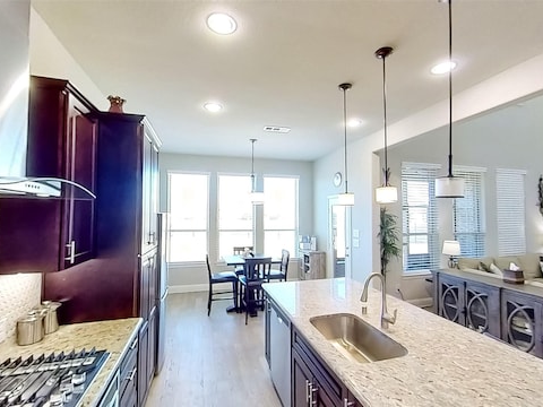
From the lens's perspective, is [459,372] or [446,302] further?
[446,302]

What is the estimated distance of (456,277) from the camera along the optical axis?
409 centimetres

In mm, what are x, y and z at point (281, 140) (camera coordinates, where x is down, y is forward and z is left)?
(-1148, 5486, -184)

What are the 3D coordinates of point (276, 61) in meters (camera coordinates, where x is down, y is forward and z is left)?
(-1.24, 2.61, -0.05)

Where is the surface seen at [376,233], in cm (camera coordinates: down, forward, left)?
(49, 484, -172)

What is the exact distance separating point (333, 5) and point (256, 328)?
13.3 feet

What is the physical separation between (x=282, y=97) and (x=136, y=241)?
2.21 metres

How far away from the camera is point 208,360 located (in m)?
3.48

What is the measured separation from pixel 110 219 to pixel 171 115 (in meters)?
2.35

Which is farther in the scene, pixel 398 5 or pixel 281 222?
pixel 281 222

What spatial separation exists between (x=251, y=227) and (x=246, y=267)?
2.12 meters

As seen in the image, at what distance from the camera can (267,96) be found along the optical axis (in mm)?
3400

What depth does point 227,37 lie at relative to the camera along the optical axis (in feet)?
7.43

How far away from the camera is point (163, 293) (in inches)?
131

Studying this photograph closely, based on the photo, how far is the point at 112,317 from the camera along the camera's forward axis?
7.12 feet

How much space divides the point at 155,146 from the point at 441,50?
2652 millimetres

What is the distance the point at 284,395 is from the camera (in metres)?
2.44

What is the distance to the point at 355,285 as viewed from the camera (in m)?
3.10

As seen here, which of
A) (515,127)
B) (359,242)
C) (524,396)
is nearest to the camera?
(524,396)

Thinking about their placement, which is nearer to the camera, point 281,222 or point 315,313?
point 315,313

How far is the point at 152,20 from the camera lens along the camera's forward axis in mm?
2075

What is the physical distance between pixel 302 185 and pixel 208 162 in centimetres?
233

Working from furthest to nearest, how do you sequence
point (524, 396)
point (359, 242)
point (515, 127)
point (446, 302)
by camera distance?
1. point (515, 127)
2. point (359, 242)
3. point (446, 302)
4. point (524, 396)
